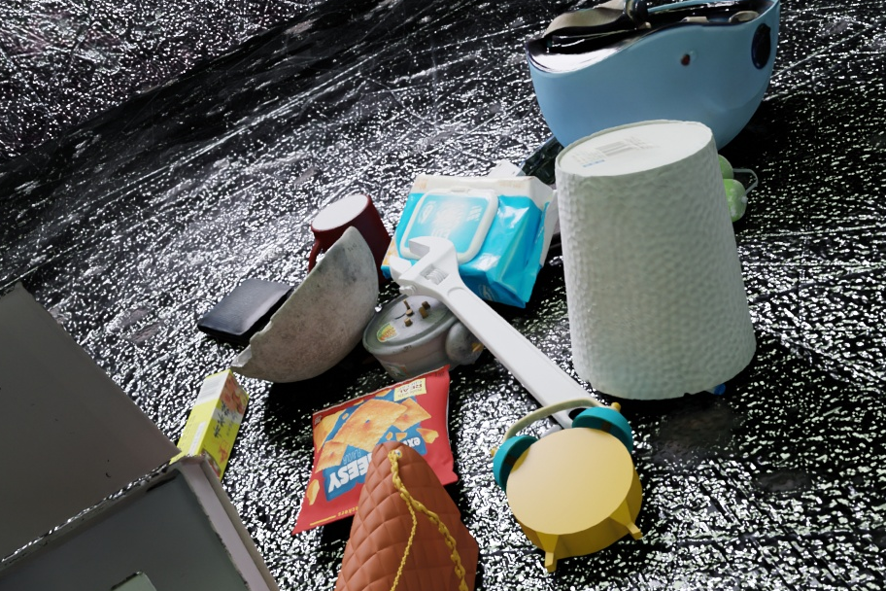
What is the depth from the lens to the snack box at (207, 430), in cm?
82.6
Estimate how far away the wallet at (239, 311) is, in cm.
102.9
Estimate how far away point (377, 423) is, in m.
0.685
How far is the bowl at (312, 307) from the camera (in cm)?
85.5
